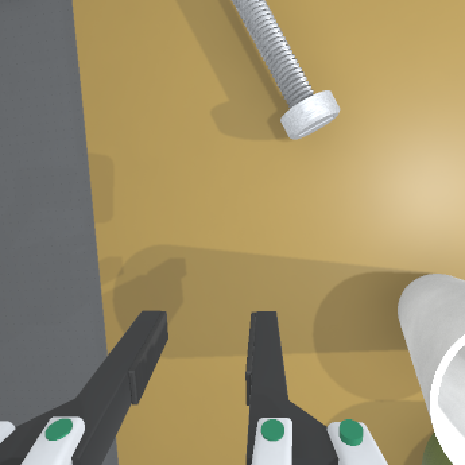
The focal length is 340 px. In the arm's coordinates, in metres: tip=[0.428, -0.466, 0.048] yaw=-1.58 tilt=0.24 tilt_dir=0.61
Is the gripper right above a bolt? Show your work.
Bolt: at (279, 58)
Where the gripper would land: (270, 249)
Error right in the picture: about 0.010 m
Error up in the picture: about 0.130 m
Picture right, in the arm's axes = (cos(yaw), sin(yaw)) = (cos(-1.58), sin(-1.58)) = (-0.009, -1.000)
Picture up, in the arm's axes = (-sin(yaw), cos(yaw)) = (1.000, -0.009)
Move = error right * picture right + error up * picture up = 0.010 * (-0.009, -1.000) + 0.130 * (1.000, -0.009) = (0.130, -0.011) m
New position = tip + move = (0.428, -0.466) + (0.130, -0.011) = (0.558, -0.477) m
Distance to move = sqrt(0.130^2 + (-0.011)^2) = 0.130 m
Lined up (within 0.02 m)? 0.130 >= 0.02, so no
